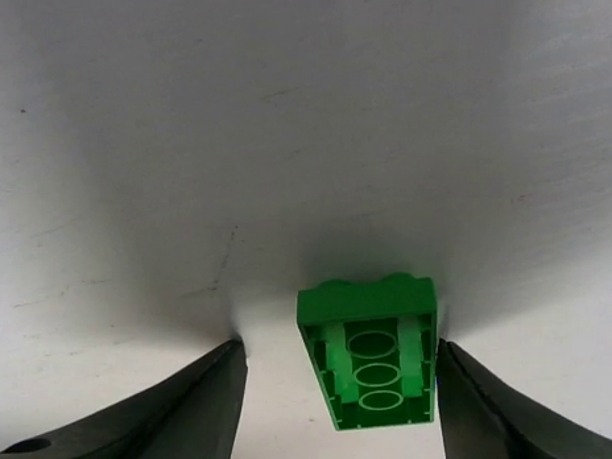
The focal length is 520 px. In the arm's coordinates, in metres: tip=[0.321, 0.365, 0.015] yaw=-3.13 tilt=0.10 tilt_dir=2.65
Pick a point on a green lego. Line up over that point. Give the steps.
Green lego: pixel (368, 355)
Where the gripper would land: (339, 347)
Offset right in the image: about 0.007 m
Offset up in the image: about 0.014 m
Image right, in the arm's axes = (cos(yaw), sin(yaw)) = (cos(-3.13), sin(-3.13)) = (-1.000, -0.012)
Image up, in the arm's axes = (-sin(yaw), cos(yaw)) = (0.012, -1.000)
Move = offset right * image right + offset up * image up = 0.007 * (-1.000, -0.012) + 0.014 * (0.012, -1.000) = (-0.007, -0.014) m
Target = tip + move = (0.321, 0.365) + (-0.007, -0.014) = (0.314, 0.351) m
Length of the move = sqrt((-0.007)^2 + (-0.014)^2) = 0.016 m
Lined up before moving (within 0.02 m)? 0.016 < 0.02, so yes
